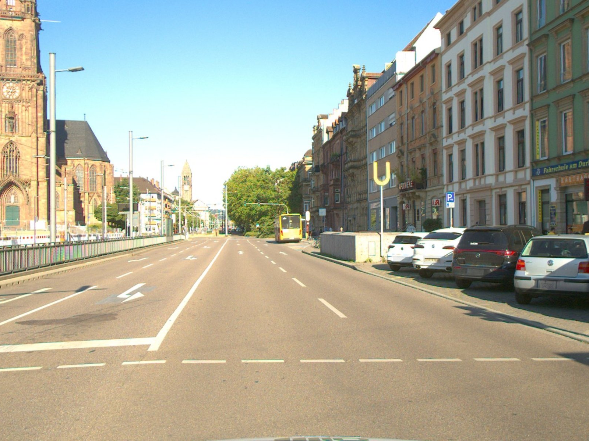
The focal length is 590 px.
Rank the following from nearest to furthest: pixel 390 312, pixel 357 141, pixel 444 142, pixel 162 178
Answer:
pixel 390 312 < pixel 444 142 < pixel 162 178 < pixel 357 141

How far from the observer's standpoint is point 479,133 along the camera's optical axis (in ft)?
131

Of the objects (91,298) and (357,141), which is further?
(357,141)

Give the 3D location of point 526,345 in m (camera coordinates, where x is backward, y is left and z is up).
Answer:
(-8.05, -3.13, -1.60)

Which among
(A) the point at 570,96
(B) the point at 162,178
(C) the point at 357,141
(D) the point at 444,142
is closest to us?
(A) the point at 570,96

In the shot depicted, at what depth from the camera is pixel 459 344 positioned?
8064mm

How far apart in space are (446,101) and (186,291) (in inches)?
1432

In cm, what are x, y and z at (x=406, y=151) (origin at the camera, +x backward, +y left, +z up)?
(-5636, -1063, 626)

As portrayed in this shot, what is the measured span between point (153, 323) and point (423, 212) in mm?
46008

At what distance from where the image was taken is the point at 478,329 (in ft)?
30.9

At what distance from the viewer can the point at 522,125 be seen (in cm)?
3468

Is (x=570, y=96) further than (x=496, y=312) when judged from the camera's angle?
Yes

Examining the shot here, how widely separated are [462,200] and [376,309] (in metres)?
34.6

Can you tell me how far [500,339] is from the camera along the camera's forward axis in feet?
27.8

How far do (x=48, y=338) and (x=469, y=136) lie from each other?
37114 millimetres

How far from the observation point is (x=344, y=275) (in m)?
20.9

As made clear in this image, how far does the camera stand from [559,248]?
43.3ft

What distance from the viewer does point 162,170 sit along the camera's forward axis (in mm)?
65858

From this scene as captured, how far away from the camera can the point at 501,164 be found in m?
37.7

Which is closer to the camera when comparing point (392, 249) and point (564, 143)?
point (392, 249)

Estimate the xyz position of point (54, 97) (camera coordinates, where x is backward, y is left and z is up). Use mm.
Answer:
(-26124, 10589, 5159)

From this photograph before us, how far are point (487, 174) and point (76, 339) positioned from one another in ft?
114

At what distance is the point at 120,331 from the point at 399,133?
174 feet
